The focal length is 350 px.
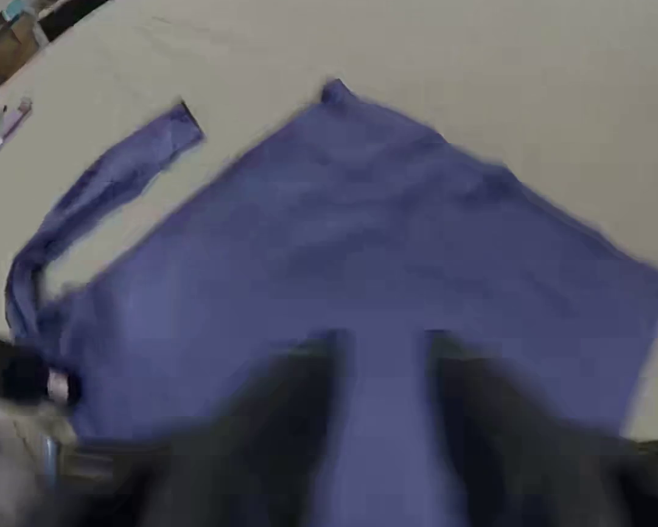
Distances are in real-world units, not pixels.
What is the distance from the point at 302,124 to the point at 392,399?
0.295 metres

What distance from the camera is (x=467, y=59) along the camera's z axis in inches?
14.71

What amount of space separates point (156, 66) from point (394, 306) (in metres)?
0.555

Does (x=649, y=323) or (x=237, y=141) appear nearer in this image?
(x=649, y=323)

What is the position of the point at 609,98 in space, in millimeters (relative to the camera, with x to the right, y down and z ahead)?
(362, -197, 309)

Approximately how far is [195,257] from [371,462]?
23.2 cm

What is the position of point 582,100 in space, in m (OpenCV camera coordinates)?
(0.314, -0.189, 0.315)

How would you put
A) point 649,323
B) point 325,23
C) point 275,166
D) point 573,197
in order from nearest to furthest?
1. point 649,323
2. point 573,197
3. point 275,166
4. point 325,23

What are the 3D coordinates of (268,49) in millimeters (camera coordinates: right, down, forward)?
(-103, -313, 450)

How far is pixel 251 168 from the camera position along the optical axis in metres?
0.356

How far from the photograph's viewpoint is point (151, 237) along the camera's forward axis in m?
0.344

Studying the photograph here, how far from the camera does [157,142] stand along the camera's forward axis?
402 mm

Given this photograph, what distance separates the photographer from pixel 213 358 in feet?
0.931

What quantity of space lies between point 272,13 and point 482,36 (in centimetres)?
37.4

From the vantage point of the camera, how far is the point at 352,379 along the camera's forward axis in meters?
0.259

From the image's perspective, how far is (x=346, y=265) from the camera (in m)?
0.295

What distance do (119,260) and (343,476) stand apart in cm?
29.7

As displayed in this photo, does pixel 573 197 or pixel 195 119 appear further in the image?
pixel 195 119

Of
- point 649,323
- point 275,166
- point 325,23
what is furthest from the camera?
point 325,23

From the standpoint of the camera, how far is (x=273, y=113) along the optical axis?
1.269 ft

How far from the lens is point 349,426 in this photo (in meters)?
0.245

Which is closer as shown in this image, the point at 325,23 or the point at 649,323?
the point at 649,323

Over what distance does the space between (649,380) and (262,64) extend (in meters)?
0.582
